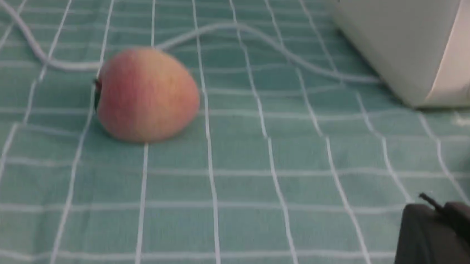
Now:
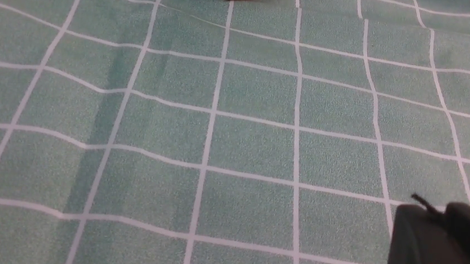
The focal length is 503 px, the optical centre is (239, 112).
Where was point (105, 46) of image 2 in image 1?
[30, 213]
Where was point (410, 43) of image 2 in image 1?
[311, 151]
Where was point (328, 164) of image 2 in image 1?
out of view
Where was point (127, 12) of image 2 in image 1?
[49, 175]
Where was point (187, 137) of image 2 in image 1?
out of view
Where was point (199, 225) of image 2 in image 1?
out of view
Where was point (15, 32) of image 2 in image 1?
out of view
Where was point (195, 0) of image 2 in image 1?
[112, 150]
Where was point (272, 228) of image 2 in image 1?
out of view
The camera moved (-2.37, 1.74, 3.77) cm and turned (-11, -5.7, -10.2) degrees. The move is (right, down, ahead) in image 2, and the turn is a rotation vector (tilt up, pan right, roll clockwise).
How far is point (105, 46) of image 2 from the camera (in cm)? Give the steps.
In image 1: (30, 213)
Lens distortion: small
Without the rotation = (30, 213) rotated by (11, 5.7, 10.2) degrees = (83, 82)
Disparity in y = 82 - 46 = 36 px
Pixels from centre = 82 - 112 = -30 px
Depth = (focal length · move down - pixels from centre · move ahead) / disparity = (503 · 1.74 - (-30) · 3.77) / 36 = (875.22 - (-113.1)) / 36 = 988.32 / 36 = 27.5 cm
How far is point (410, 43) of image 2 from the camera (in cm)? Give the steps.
In image 1: (311, 151)
Lens distortion: small
Without the rotation = (311, 151) rotated by (11, 5.7, 10.2) degrees = (363, 71)
Disparity in x = 363 - 410 = -47 px
Pixels from centre = 363 - 239 = 124 px
Depth = (focal length · move right - pixels from centre · move ahead) / disparity = (503 · (-2.37) - 124 · 3.77) / (-47) = (-1192.11 - 467.48) / (-47) = -1659.59 / (-47) = 35.3 cm
